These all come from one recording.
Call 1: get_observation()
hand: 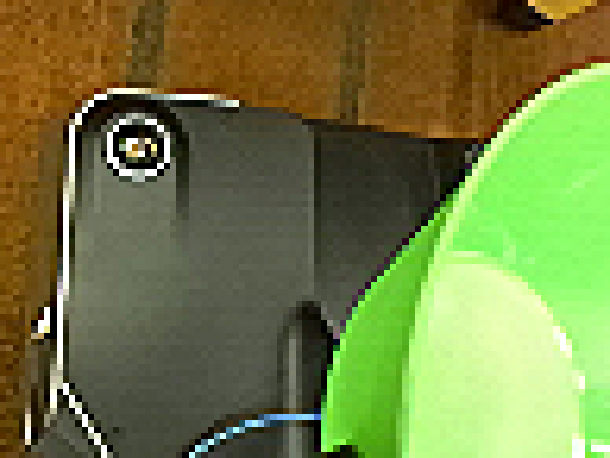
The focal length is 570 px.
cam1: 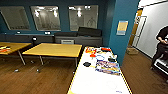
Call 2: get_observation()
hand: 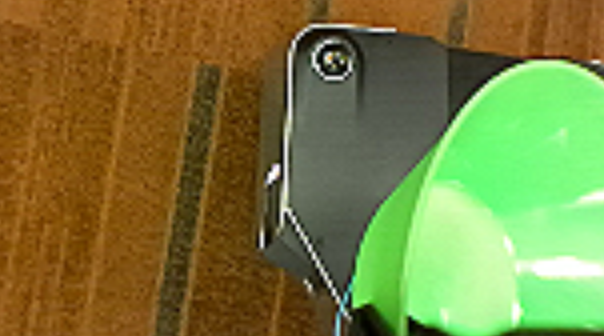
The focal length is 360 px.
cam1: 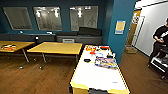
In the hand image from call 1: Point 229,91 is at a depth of 834 millimetres.
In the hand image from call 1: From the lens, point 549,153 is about 161 millimetres away.
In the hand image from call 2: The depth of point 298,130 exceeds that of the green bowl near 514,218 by 274 millimetres.
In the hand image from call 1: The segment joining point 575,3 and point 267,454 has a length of 907 millimetres.
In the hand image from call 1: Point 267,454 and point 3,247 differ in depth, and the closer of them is point 267,454.
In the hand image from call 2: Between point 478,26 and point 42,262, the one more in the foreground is point 42,262.
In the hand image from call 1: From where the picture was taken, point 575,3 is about 991 millimetres away.
